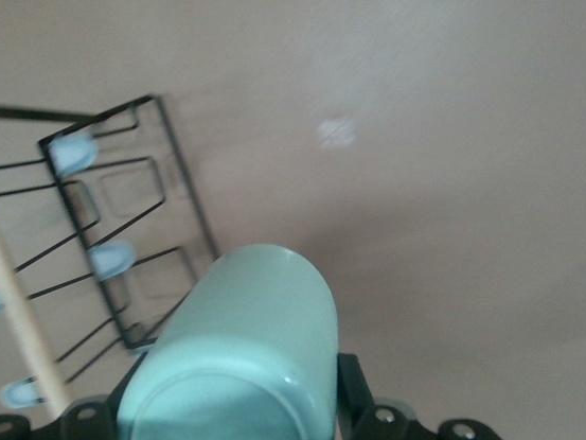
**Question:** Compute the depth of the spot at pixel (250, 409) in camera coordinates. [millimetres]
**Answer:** 101 millimetres, roughly.

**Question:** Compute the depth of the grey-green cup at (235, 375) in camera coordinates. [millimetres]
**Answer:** 100 millimetres, roughly.

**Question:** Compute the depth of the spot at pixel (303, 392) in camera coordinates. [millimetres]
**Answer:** 102 millimetres, roughly.

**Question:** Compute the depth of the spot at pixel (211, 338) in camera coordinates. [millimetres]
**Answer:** 105 millimetres, roughly.

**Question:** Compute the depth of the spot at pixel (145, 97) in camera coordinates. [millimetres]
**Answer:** 370 millimetres, roughly.

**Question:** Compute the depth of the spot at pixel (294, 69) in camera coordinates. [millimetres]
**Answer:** 354 millimetres, roughly.

